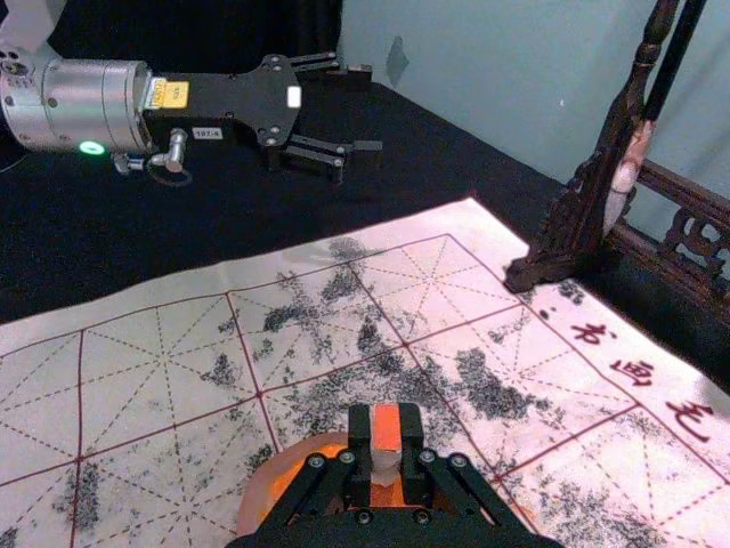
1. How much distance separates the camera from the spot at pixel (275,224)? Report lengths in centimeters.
Around 41.3 cm
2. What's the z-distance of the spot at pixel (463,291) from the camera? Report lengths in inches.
Around 13.3 in
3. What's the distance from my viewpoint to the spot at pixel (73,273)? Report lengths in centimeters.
Around 35.5 cm
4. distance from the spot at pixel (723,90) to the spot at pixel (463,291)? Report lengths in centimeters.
Around 23.5 cm
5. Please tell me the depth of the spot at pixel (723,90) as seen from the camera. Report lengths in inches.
Around 12.6 in
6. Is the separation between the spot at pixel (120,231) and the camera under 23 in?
Yes
